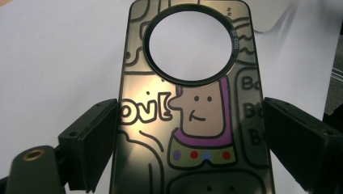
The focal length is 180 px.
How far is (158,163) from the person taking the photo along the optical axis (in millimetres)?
79

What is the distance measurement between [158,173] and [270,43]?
29.1cm

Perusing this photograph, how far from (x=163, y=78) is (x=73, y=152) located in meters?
0.051

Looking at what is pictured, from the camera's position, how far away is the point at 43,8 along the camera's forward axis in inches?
11.56

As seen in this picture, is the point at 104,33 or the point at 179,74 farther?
the point at 104,33

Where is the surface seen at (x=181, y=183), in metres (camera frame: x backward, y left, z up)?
(-0.076, -0.004, -0.037)

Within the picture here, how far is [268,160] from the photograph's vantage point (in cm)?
8.2

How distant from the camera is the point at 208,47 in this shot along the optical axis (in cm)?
27.1

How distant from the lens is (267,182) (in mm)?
79

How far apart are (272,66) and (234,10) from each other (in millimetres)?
191

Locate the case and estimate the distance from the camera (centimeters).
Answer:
(194, 121), 8.3 centimeters

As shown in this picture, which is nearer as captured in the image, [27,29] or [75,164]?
[75,164]

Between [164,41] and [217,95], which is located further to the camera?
[164,41]

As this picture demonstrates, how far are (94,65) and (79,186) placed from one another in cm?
20.9

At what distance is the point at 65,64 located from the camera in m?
0.240

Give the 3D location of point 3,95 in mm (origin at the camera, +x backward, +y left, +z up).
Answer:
(-213, 205, 2)

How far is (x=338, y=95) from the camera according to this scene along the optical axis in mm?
1016

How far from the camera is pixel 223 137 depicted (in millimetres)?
82
